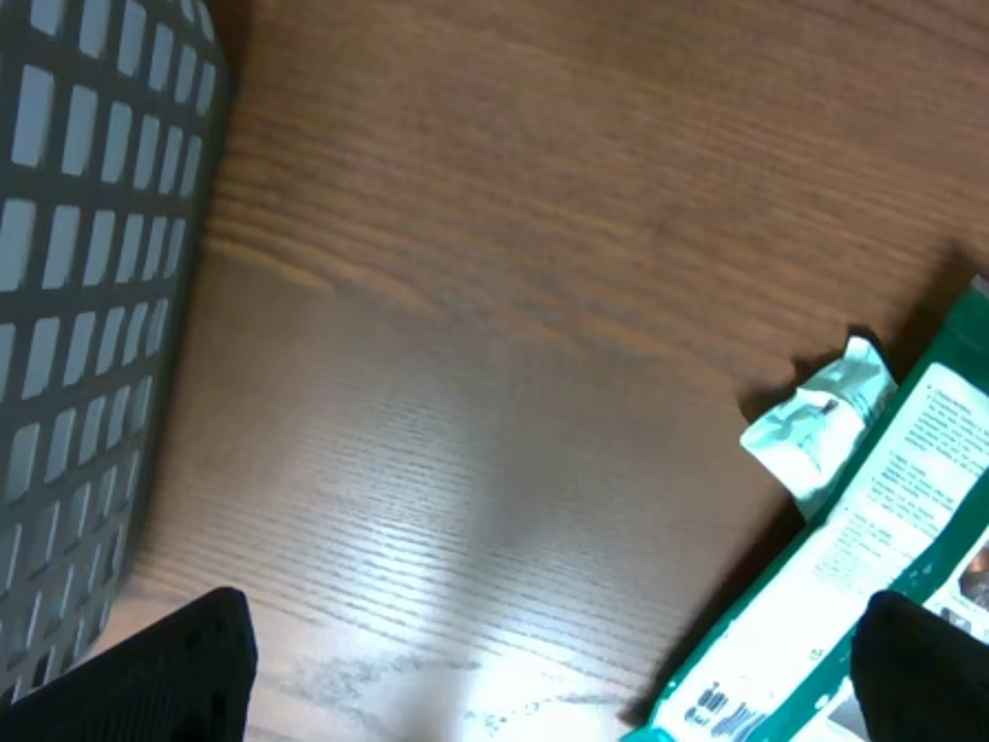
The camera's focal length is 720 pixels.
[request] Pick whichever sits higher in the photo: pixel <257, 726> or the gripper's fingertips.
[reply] the gripper's fingertips
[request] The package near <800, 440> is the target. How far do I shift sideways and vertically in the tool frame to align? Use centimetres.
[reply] right 12.7 centimeters / down 11.3 centimeters
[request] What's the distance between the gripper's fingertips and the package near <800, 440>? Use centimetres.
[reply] around 29.0 centimeters
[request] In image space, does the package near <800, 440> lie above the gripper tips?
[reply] yes
